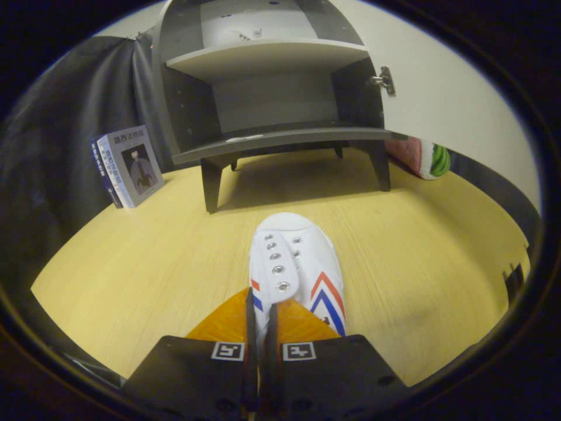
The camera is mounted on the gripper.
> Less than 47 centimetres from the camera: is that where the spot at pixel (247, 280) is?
yes
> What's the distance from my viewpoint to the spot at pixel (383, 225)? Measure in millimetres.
Depth: 242 millimetres.
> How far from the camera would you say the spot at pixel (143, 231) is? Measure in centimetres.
Close to 30.9 centimetres.
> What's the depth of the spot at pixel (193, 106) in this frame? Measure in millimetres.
It's 308 millimetres away.
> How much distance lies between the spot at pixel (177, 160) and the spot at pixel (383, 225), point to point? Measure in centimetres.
Around 32.1 centimetres.
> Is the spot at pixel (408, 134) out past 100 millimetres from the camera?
yes
